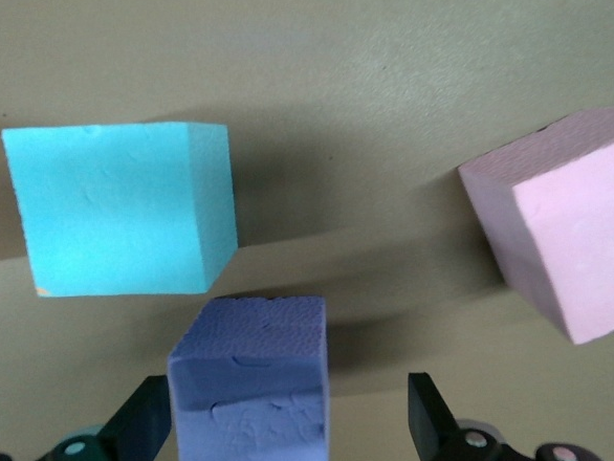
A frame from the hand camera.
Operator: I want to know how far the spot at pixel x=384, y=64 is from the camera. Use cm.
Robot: Around 17.4 centimeters.
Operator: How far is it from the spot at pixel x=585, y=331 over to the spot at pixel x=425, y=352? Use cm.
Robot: My estimate is 8.3 centimeters.
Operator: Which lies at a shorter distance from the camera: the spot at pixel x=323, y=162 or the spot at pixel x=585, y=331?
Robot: I'd say the spot at pixel x=585, y=331.
